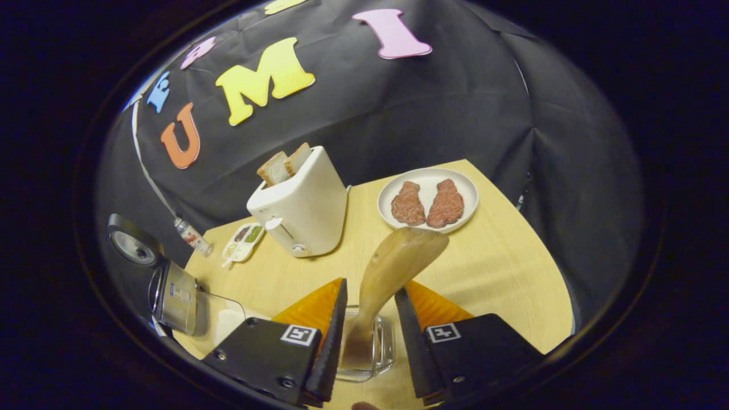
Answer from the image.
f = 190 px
What's the camera depth reading for the wooden spoon at (387, 273)? (Unit: millimetres) Just the number.
Answer:
95
quick q: the spot at (304, 126) under 1000 mm from the cam?
Answer:
Yes
What distance separates the spot at (278, 208) from the camera? (Unit: millimetres) Just the number.
Answer:
264
Farther one, the spot at (422, 196) or the spot at (370, 88)?
Answer:
spot at (370, 88)
